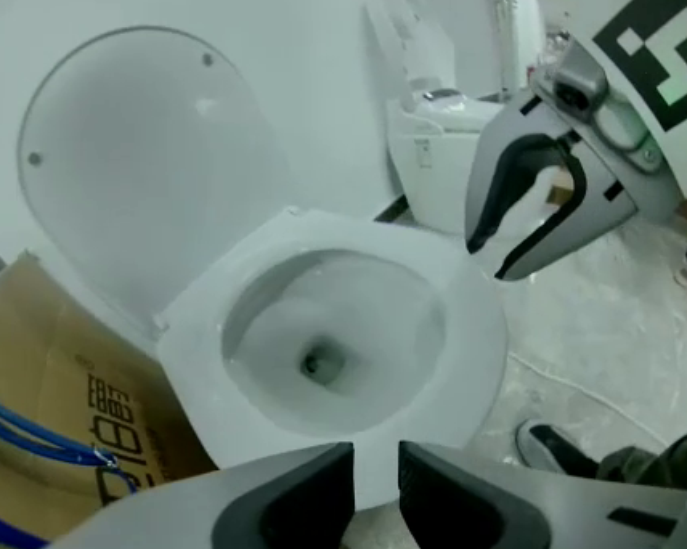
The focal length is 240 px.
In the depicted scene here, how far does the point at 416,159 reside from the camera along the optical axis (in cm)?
88.8

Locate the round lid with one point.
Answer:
(137,159)

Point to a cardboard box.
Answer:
[24, 344]

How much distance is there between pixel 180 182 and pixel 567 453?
0.882 m

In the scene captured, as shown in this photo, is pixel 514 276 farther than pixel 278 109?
No

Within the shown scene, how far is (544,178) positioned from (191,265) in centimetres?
103.6

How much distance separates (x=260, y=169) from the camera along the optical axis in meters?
0.449

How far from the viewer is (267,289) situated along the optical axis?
456 millimetres

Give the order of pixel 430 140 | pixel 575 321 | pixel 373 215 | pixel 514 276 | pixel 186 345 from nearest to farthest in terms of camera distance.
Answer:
pixel 514 276, pixel 186 345, pixel 575 321, pixel 430 140, pixel 373 215

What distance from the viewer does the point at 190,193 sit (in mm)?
382

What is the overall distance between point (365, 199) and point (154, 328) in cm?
88.0

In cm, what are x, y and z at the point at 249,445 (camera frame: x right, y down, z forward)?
(-10.0, 16.5, 20.0)

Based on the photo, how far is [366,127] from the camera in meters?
0.924

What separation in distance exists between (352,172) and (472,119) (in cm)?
46.4

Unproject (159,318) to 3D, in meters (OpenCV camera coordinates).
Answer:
(-0.324, 0.063, 0.378)

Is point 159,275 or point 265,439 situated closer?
point 265,439

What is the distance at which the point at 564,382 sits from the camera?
0.427 metres

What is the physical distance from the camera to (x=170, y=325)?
36.1 cm

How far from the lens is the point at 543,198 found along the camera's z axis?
2.409 feet
